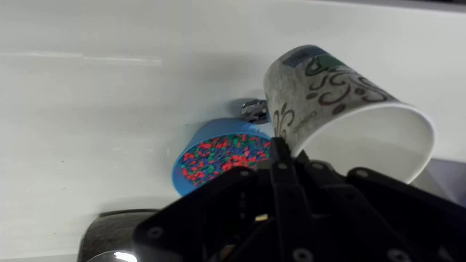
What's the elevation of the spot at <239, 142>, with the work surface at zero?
0.038 metres
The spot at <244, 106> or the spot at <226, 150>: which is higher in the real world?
the spot at <226, 150>
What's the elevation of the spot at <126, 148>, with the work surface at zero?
0.000 metres
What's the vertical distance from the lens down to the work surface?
0.315 metres
